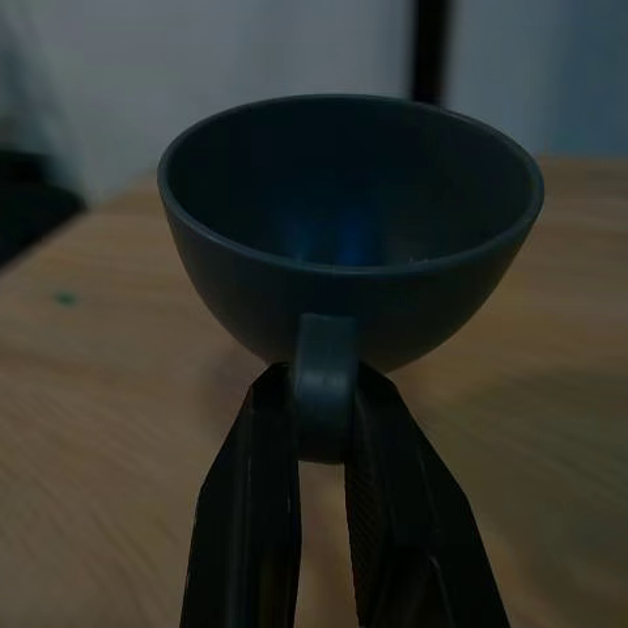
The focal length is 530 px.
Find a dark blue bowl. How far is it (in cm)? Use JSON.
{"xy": [383, 212], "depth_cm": 17.6}
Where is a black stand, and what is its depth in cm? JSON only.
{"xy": [395, 578], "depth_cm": 6.6}
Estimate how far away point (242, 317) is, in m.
0.119
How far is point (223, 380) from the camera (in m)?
0.227
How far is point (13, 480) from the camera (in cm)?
19.2
